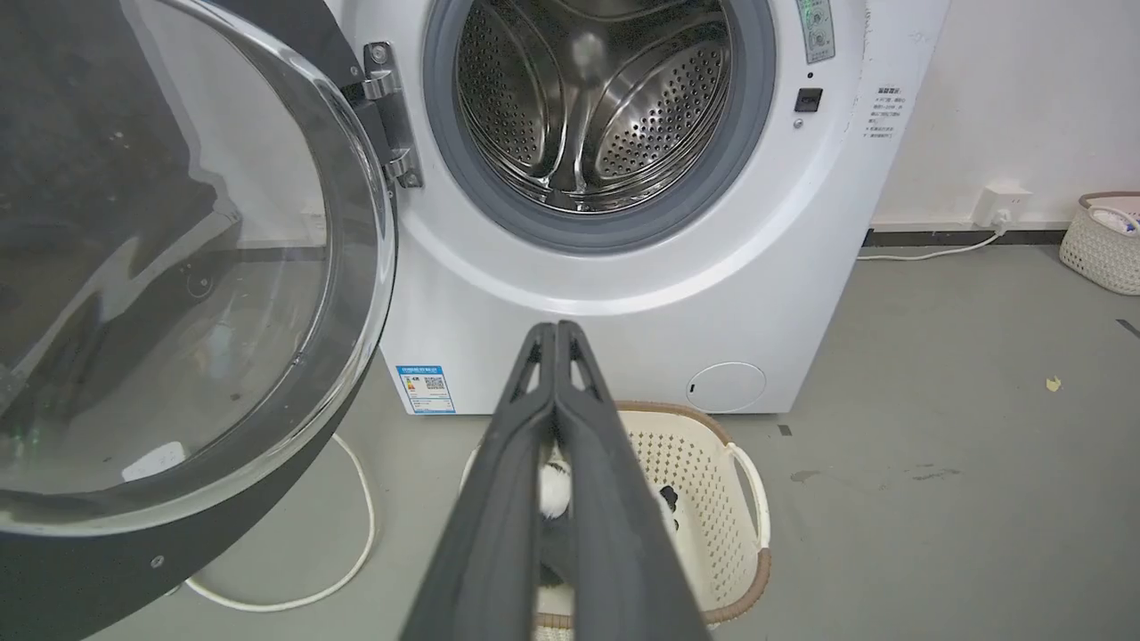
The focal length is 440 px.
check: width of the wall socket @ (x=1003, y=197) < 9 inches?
yes
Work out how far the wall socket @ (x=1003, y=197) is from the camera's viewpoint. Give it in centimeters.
95.1 centimeters
